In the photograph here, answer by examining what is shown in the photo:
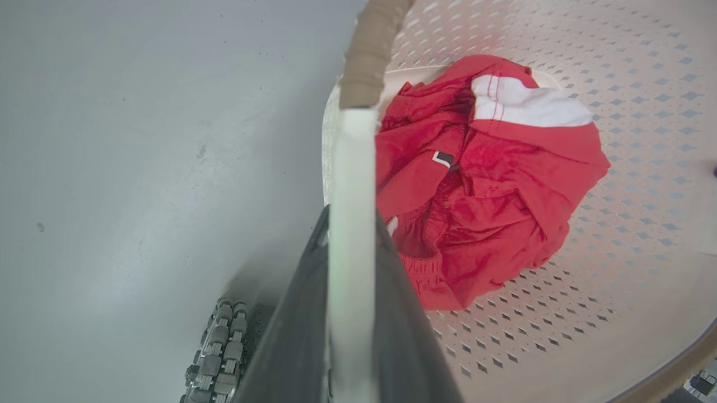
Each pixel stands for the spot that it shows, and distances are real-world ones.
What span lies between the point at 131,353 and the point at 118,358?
0.021 m

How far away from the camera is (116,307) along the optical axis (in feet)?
1.243

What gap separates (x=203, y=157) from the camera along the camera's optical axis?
0.366 meters

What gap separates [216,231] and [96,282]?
0.582ft

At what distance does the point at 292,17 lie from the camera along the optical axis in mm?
349

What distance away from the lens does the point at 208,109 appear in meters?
0.355

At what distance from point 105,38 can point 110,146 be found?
12.8 centimetres

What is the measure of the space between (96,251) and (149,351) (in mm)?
175

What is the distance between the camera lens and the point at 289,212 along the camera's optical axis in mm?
396

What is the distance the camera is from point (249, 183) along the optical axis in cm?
38.8

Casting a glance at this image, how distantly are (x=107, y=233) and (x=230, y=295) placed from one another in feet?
0.606

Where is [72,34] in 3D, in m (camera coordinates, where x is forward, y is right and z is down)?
(0.296, -0.331, -0.184)

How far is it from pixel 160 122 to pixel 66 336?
0.345 metres

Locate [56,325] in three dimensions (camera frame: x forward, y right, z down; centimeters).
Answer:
(36.3, -43.1, 19.0)

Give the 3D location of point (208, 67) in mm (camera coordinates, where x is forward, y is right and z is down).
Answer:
(345, -191, -161)

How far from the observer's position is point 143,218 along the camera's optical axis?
0.363 metres

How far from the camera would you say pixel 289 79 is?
36.9cm

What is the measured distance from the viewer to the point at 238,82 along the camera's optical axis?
0.357 m
